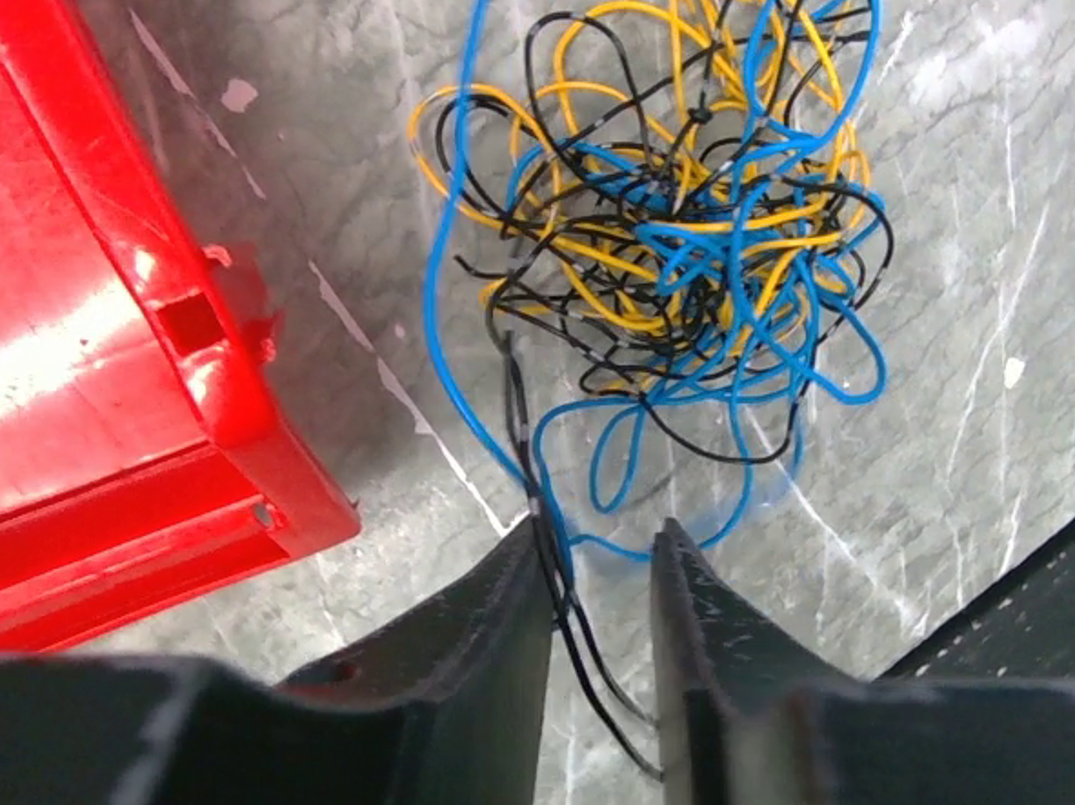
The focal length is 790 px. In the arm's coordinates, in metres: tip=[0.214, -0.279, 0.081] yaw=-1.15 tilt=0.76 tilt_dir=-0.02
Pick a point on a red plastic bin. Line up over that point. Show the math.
Red plastic bin: at (95, 475)
Where the gripper would land: (517, 452)
Offset right in the image ~ -0.097 m
Offset up in the image ~ 0.003 m
Image right, in the arm's axes = (cos(yaw), sin(yaw)) = (cos(-1.15), sin(-1.15)) = (0.408, -0.913)
Image up, in the arm's axes = (-sin(yaw), cos(yaw)) = (0.913, 0.408)
Move = offset right * image right + offset up * image up = -0.097 * (0.408, -0.913) + 0.003 * (0.913, 0.408) = (-0.037, 0.090) m
Target = tip + move = (0.214, -0.279) + (-0.037, 0.090) = (0.177, -0.189) m
Distance to move = sqrt((-0.037)**2 + 0.090**2) = 0.097 m
Lined up before moving (within 0.02 m)? 0.097 >= 0.02, so no
